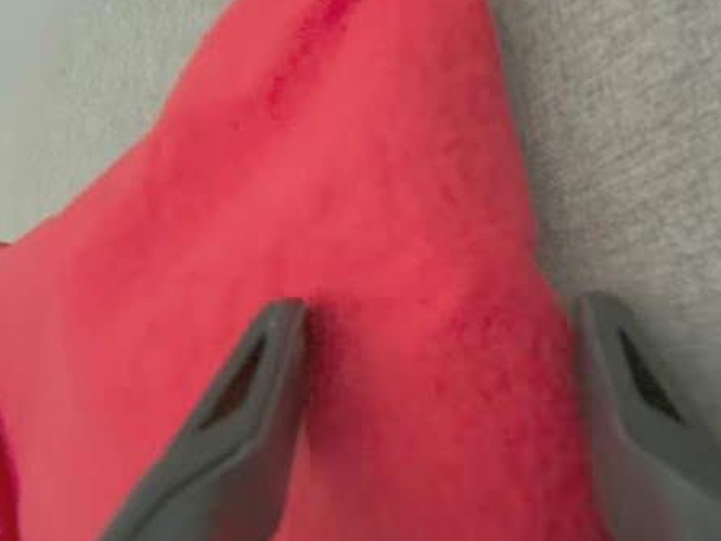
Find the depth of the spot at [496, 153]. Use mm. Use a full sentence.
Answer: The z-distance from the camera to the spot at [496, 153] is 109 millimeters.
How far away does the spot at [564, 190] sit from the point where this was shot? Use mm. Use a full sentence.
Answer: By my estimate, the spot at [564, 190] is 113 millimeters from the camera.
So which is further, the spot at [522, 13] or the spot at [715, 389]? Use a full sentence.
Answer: Out of the spot at [522, 13] and the spot at [715, 389], the one further from the camera is the spot at [522, 13].
